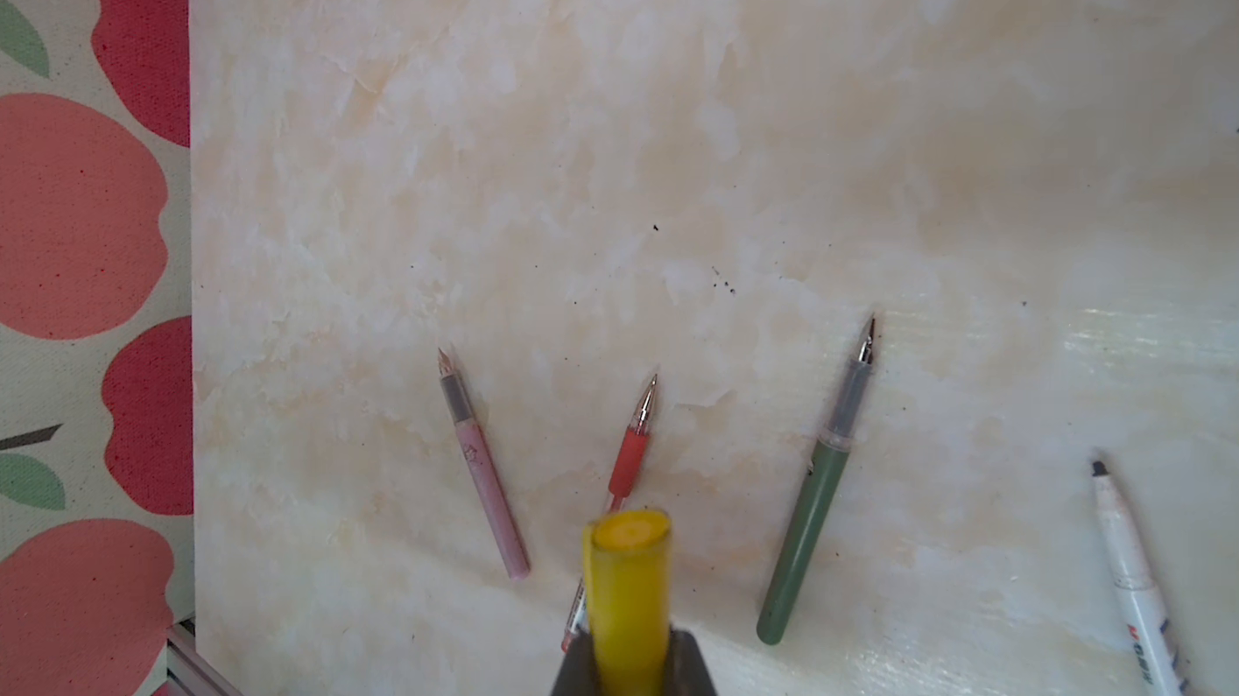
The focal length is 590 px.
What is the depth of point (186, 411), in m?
0.578
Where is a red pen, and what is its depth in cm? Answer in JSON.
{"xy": [630, 447], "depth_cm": 25.9}
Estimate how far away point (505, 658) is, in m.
0.320
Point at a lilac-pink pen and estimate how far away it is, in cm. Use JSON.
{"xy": [485, 467], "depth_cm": 31.3}
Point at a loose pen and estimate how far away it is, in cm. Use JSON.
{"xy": [1143, 602], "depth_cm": 16.5}
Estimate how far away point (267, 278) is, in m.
0.445
